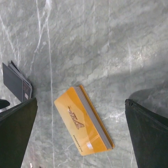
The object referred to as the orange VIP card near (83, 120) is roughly 3.4 in long.
